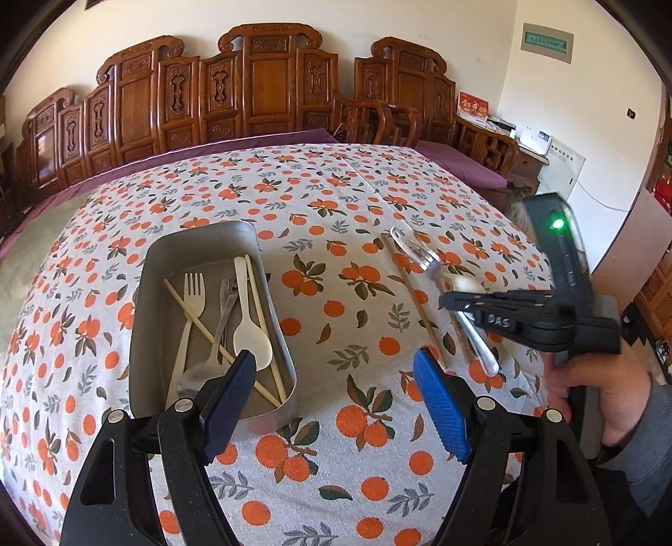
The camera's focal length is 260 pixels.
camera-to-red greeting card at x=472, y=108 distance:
127.3 centimetres
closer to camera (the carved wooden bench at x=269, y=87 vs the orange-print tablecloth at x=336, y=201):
The orange-print tablecloth
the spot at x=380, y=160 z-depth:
60.6 centimetres
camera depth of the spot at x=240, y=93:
93.3 centimetres
